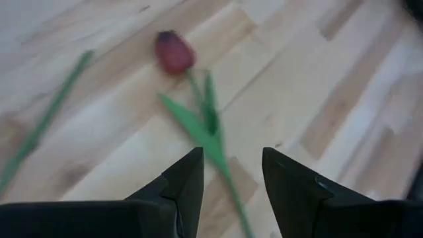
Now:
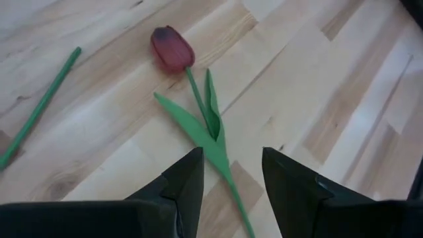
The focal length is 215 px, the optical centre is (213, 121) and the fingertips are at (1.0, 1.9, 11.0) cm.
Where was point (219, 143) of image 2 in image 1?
[216, 138]
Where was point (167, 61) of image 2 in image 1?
[169, 63]
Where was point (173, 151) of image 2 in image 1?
[173, 147]
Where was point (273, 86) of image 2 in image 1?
[271, 86]
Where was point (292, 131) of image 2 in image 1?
[289, 129]
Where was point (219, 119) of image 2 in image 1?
[217, 117]
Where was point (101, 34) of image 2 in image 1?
[109, 38]
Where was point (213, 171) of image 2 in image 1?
[210, 166]
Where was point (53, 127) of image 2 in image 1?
[65, 123]
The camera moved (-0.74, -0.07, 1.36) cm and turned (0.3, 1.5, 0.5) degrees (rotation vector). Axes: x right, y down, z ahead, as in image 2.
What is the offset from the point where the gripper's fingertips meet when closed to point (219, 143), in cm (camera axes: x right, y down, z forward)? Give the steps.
Match in image 1: (216, 138)
Lens distortion: small
Without the rotation = (216, 138) rotated by (-0.3, -1.5, -0.5) degrees = (211, 139)
Shift in x = 211 - 219 = -8 px, too small to triangulate
Depth ≈ 21.2 cm
Right of the camera = (x - centre x) * depth / focal length = (219 - 213) * 21.2 / 215 = 0.6 cm
Down from the camera = (y - centre y) * depth / focal length = (143 - 121) * 21.2 / 215 = 2.2 cm
Offset = (right, down, depth) - fingertips = (0.6, 2.2, 21.2) - (1.0, 1.9, 11.0) = (-0.4, 0.3, 10.2) cm
Between the fingers? no
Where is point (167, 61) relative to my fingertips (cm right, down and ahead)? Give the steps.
Match in image 1: (169, 63)
Lens distortion: small
Without the rotation = (169, 63) rotated by (-0.3, -1.5, -0.5) degrees = (163, 64)
Shift in x = 163 - 167 = -4 px, too small to triangulate
Depth ≈ 19.7 cm
Right of the camera = (x - centre x) * depth / focal length = (167 - 213) * 19.7 / 215 = -4.2 cm
Down from the camera = (y - centre y) * depth / focal length = (61 - 121) * 19.7 / 215 = -5.5 cm
Offset = (right, down, depth) - fingertips = (-4.2, -5.5, 19.7) - (1.0, 1.9, 11.0) = (-5.2, -7.4, 8.7) cm
Between the fingers? no
